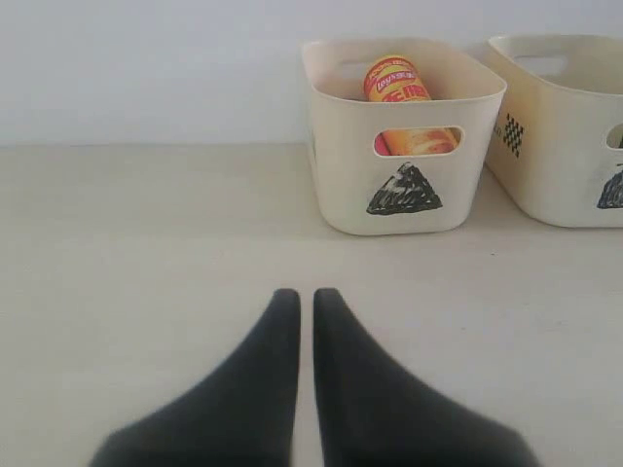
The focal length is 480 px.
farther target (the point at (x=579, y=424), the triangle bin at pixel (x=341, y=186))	the triangle bin at pixel (x=341, y=186)
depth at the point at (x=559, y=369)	34.6 centimeters
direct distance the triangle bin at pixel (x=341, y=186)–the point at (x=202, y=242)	14.8 centimeters
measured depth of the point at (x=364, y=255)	46.2 centimeters
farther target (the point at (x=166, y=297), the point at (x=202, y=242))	the point at (x=202, y=242)
